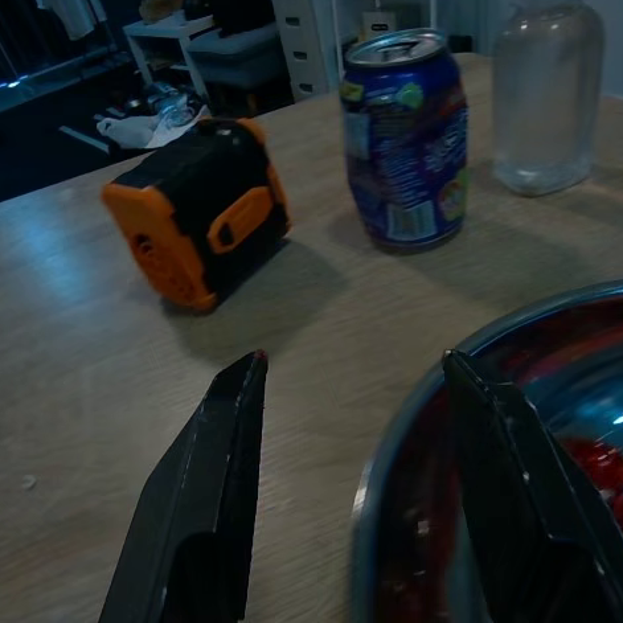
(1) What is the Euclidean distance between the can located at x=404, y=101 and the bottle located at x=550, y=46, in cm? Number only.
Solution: 8.8
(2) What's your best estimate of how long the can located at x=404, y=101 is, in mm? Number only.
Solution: 106
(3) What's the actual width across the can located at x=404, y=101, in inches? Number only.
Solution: 2.3
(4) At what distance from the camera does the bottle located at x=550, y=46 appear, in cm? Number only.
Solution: 25.9
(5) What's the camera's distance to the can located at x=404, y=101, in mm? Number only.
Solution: 235
